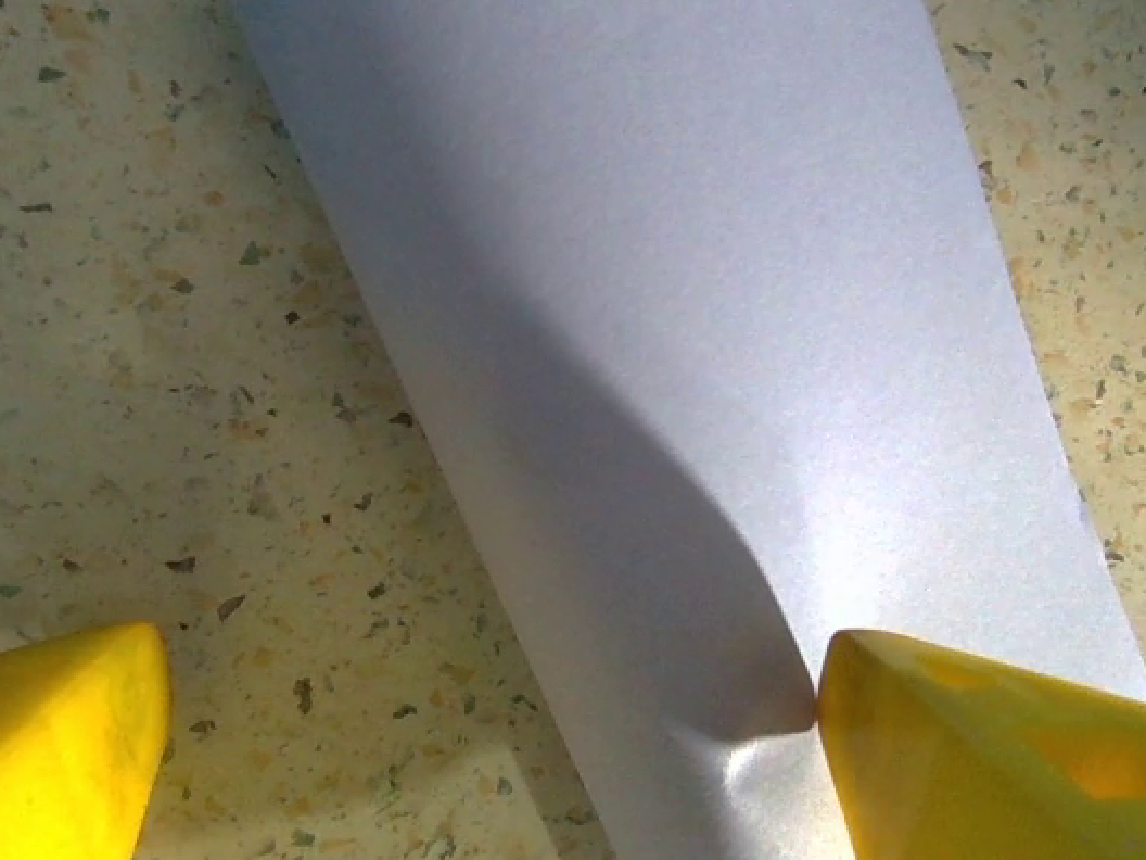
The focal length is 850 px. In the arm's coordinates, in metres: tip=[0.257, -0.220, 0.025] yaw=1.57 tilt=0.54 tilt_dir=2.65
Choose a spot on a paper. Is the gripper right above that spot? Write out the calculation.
Paper: pixel (697, 279)
Spot straight below the gripper: (460, 633)
Offset right in the picture ≈ 0.026 m
Offset up in the picture ≈ 0.044 m
Picture right, in the arm's axes = (cos(yaw), sin(yaw)) = (cos(1.57), sin(1.57)) = (0.001, 1.000)
Picture up, in the arm's axes = (-sin(yaw), cos(yaw)) = (-1.000, 0.001)
Move = offset right · picture right + offset up · picture up = 0.026 · (0.001, 1.000) + 0.044 · (-1.000, 0.001) = (-0.044, 0.026) m
New position = tip + move = (0.257, -0.220) + (-0.044, 0.026) = (0.213, -0.194) m
Length of the move = √((-0.044)² + 0.026²) = 0.051 m
Lined up (within 0.02 m)? 0.051 ≥ 0.02, so no
